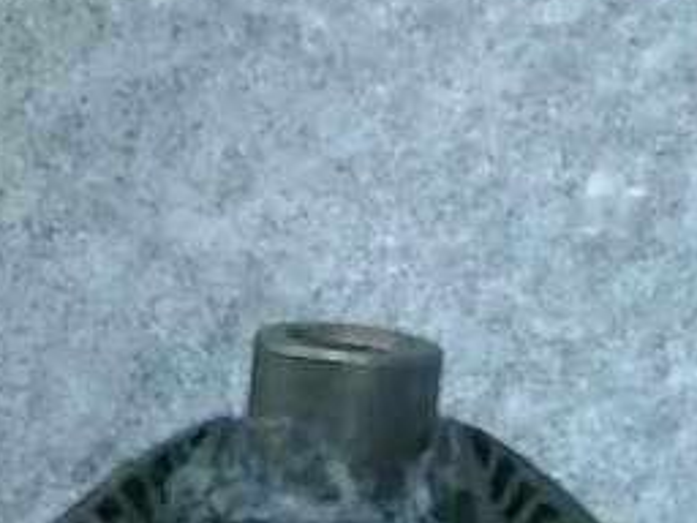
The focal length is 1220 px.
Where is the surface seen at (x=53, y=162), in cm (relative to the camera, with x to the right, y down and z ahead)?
(-5.3, -1.8, 22.2)

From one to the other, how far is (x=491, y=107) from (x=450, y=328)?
0.035 meters

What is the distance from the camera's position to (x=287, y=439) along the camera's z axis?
10.8 centimetres

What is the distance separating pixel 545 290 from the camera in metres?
0.182

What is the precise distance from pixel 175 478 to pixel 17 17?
0.142 meters

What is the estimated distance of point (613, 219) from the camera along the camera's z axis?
17.9 cm

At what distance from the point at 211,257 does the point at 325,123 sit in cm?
3.0

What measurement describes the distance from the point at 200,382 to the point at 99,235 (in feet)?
0.109

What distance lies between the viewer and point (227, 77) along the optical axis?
0.209m

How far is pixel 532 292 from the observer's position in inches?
7.18

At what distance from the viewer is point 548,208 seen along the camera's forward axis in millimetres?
183

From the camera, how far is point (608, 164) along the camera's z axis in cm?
18.0

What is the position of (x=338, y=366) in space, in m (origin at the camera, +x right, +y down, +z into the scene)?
(-0.001, 0.009, 0.107)

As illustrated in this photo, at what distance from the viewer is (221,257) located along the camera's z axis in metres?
0.205

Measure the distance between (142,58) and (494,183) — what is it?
70mm

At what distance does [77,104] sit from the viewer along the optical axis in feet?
0.726

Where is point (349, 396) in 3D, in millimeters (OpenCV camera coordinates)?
(0, 12, 107)

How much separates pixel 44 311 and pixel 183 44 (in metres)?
0.053
